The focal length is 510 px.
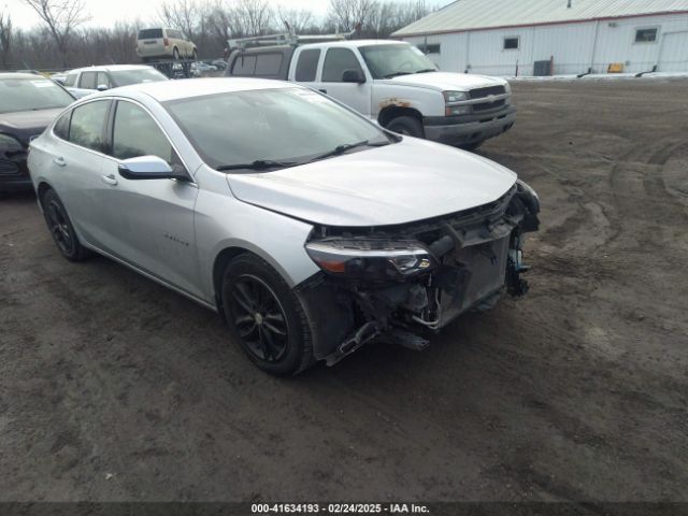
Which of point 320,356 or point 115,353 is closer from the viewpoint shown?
point 320,356

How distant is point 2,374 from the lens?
140 inches

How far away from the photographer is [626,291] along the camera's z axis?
13.7 feet

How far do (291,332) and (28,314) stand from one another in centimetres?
278

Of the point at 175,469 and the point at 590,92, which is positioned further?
the point at 590,92

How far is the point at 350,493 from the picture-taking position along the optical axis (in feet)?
8.05

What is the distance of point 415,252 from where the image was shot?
8.96ft

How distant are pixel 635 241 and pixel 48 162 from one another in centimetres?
586

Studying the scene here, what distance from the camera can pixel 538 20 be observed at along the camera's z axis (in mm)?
30328

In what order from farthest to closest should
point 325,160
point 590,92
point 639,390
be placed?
1. point 590,92
2. point 325,160
3. point 639,390

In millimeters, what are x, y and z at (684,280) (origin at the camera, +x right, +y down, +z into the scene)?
(2842, 184, 4301)

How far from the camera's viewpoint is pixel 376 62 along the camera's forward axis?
891 cm

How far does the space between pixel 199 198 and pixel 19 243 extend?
4.05m

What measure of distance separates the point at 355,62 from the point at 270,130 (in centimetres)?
570

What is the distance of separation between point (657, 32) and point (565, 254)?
27.8 metres

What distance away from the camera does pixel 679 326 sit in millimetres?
3648

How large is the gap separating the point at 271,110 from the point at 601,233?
3626 mm

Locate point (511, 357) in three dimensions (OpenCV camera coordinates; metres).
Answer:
(1.11, 0.66, 3.41)

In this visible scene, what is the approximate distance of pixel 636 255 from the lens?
4816 mm

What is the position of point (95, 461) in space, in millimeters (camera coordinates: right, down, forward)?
(-1321, 1082, 2734)

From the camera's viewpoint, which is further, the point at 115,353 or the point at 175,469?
the point at 115,353

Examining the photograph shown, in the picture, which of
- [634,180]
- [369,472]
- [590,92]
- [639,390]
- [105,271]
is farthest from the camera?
[590,92]

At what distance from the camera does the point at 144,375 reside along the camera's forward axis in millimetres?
3447
